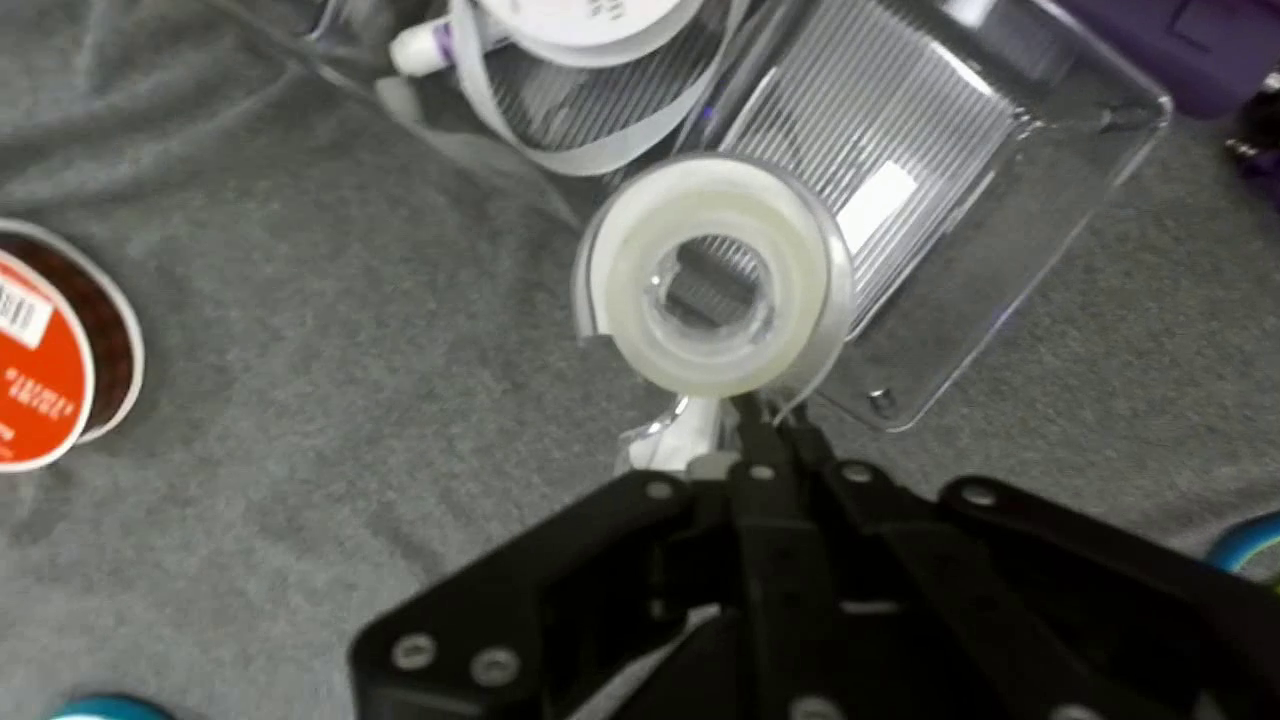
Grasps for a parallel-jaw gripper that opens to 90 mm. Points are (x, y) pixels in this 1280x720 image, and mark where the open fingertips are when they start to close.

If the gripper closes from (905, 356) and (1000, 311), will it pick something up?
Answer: No

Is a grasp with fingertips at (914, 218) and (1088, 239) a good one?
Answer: No

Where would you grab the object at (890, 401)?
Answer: [[934, 297], [991, 353]]

